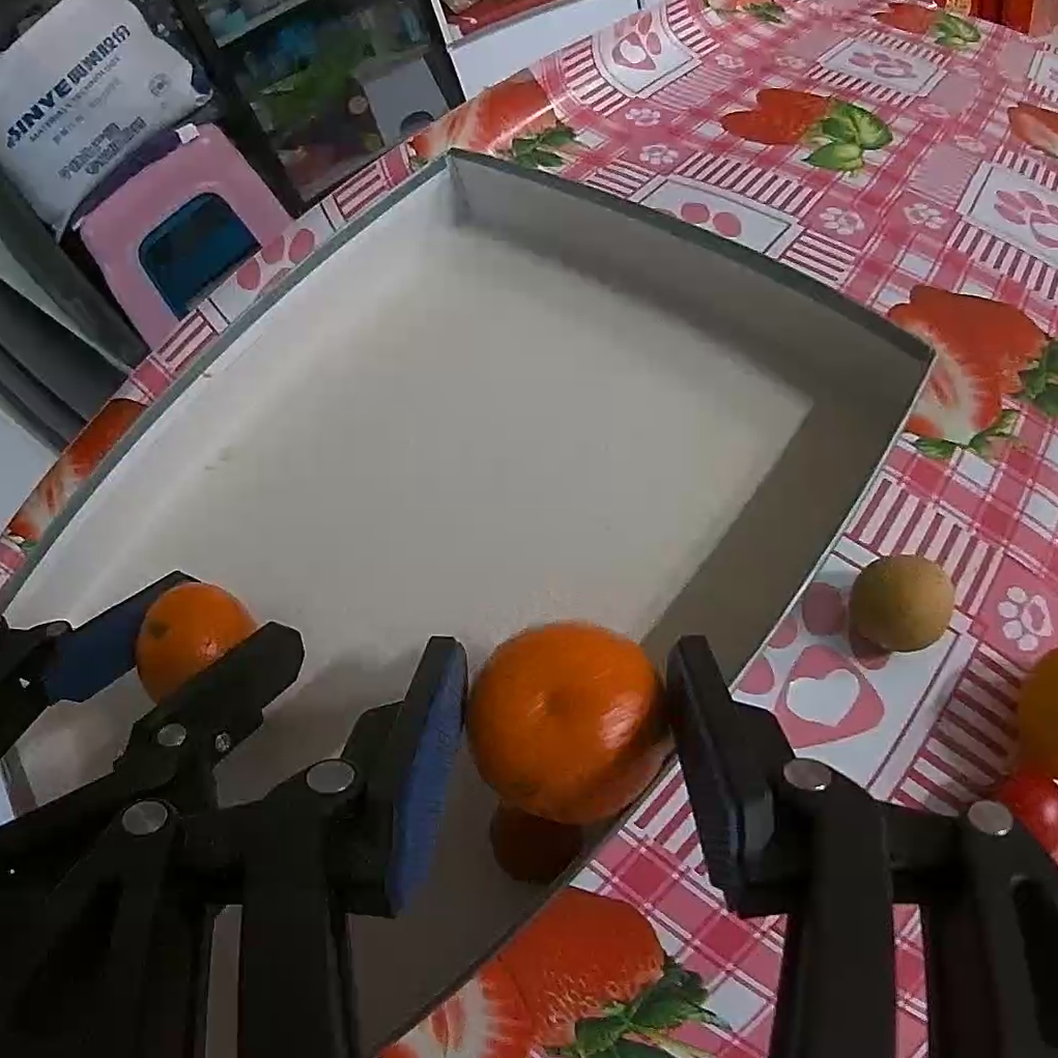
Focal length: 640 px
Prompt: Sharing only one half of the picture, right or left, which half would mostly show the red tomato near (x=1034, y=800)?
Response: Right

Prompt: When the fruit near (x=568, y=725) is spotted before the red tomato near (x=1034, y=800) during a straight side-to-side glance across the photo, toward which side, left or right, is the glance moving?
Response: Right

